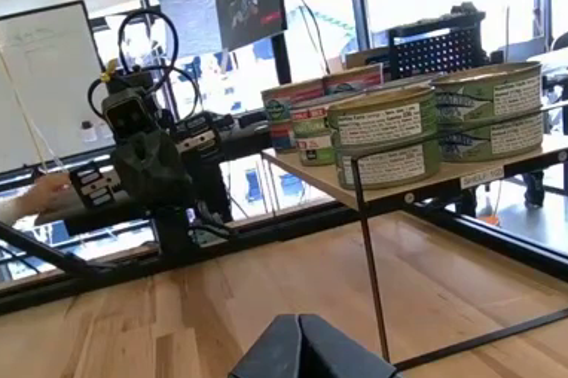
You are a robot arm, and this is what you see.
If this image were split down the middle into two tiles, which tile would hold the green-labelled gold-topped tin at pixel <391, 115>, left or right?

right

Would the centre of the photo get closer to the green-labelled gold-topped tin at pixel <391, 115> if the green-labelled gold-topped tin at pixel <391, 115> were nudged slightly leftward?

yes

